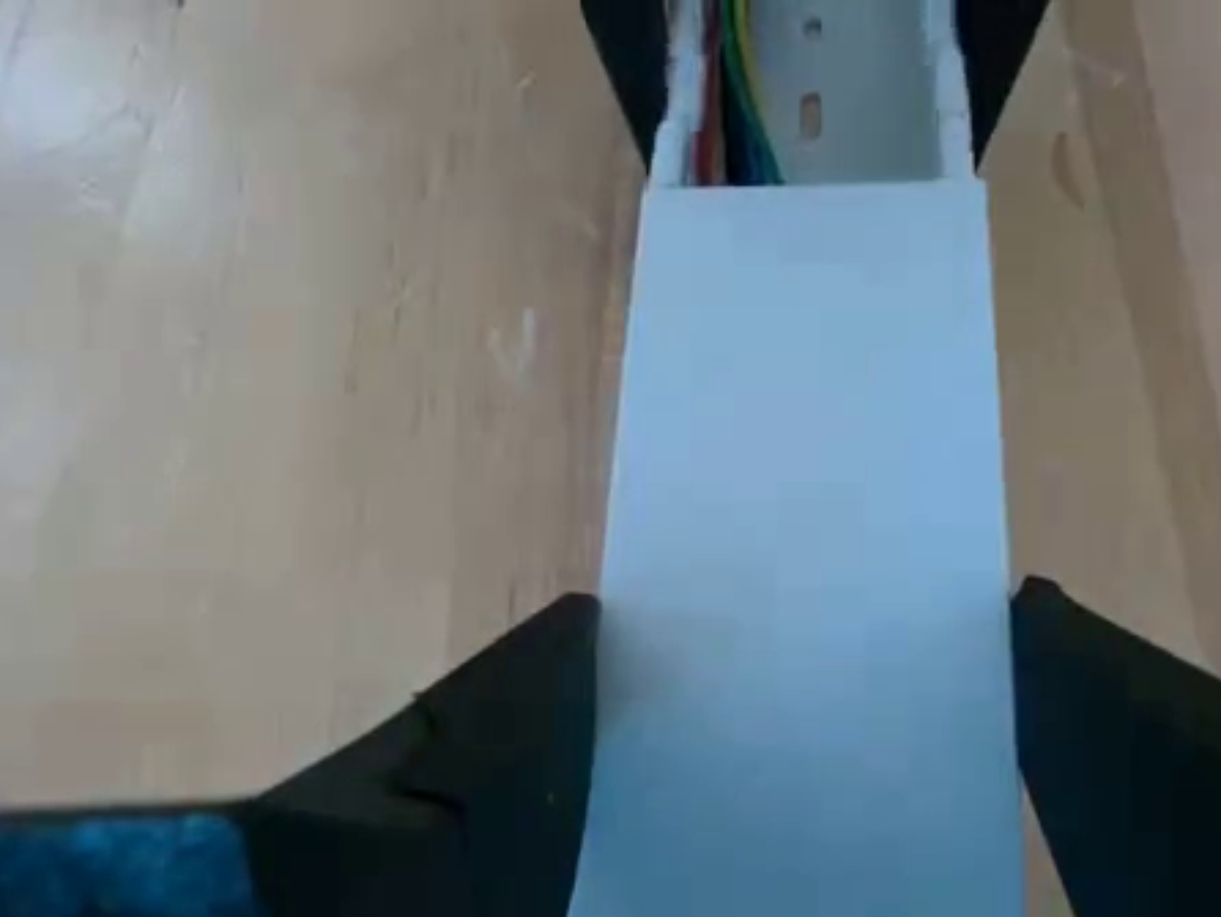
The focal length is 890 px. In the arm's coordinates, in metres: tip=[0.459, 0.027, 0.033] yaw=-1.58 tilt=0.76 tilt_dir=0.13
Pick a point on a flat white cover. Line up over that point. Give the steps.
Flat white cover: at (800, 548)
Going straight down, the gripper lands at: (816, 645)
Offset right in the picture ≈ -0.001 m
Offset up in the picture ≈ 0.008 m
Picture right, in the arm's axes = (cos(yaw), sin(yaw)) = (cos(-1.58), sin(-1.58)) = (-0.009, -1.000)
Picture up, in the arm's axes = (-sin(yaw), cos(yaw)) = (1.000, -0.009)
Move = offset right * picture right + offset up * picture up = -0.001 * (-0.009, -1.000) + 0.008 * (1.000, -0.009) = (0.008, 0.001) m
Goal = tip + move = (0.459, 0.027) + (0.008, 0.001) = (0.467, 0.028) m
Length of the move = sqrt(0.008^2 + 0.001^2) = 0.008 m
Lined up to begin with (within 0.02 m)? 0.008 < 0.02, so yes
